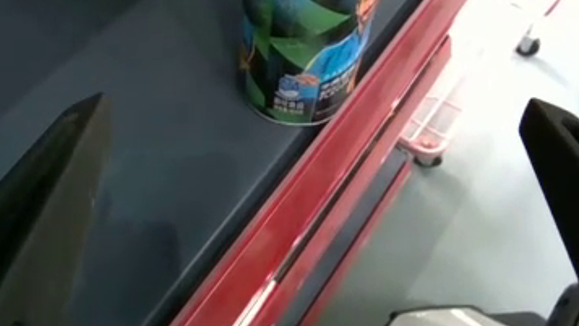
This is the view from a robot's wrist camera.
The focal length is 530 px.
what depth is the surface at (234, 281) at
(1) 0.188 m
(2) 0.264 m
(2)

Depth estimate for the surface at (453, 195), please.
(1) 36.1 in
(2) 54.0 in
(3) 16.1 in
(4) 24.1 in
(2)

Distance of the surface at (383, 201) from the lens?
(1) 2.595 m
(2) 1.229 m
(2)

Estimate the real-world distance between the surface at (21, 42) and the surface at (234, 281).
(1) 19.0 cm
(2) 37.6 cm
(1)

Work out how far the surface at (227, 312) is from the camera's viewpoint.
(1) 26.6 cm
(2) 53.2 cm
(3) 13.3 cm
(1)

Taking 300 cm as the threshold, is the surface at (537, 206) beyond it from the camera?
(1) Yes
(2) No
(2)

